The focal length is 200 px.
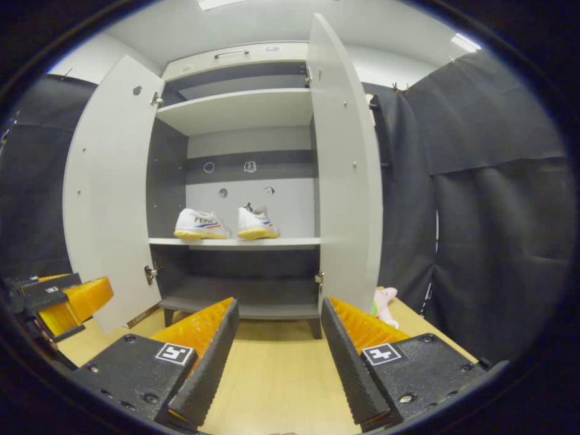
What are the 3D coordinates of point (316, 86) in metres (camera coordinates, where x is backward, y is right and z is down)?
(-0.375, 0.069, -0.355)

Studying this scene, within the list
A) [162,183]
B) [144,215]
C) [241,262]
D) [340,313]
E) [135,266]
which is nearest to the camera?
[340,313]

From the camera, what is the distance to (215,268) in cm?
69.2

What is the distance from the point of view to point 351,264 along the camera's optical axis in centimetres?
24.0

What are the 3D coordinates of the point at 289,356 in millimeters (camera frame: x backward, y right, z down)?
(-382, 6, 392)

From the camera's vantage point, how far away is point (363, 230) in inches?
8.01

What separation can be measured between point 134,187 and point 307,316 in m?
0.57

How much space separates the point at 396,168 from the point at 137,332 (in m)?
1.38

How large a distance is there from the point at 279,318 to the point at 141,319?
49.0 centimetres

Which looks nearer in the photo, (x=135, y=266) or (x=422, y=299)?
(x=135, y=266)

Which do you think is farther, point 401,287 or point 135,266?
point 401,287

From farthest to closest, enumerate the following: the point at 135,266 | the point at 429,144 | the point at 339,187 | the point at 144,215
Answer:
1. the point at 429,144
2. the point at 144,215
3. the point at 135,266
4. the point at 339,187

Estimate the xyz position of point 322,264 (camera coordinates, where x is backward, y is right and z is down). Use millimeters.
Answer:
(-416, 72, 116)

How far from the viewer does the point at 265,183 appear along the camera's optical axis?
2.322ft

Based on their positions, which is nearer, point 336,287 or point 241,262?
point 336,287

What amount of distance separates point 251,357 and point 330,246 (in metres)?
0.38

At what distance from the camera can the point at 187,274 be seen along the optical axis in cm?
64.9

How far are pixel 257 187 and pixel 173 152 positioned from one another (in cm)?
34.9

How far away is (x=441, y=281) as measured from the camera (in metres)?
0.84

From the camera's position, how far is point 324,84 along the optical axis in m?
0.30

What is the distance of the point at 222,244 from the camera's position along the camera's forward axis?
437 millimetres

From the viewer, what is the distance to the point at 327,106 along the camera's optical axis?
1.026ft

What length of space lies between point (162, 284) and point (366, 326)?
23.24 inches
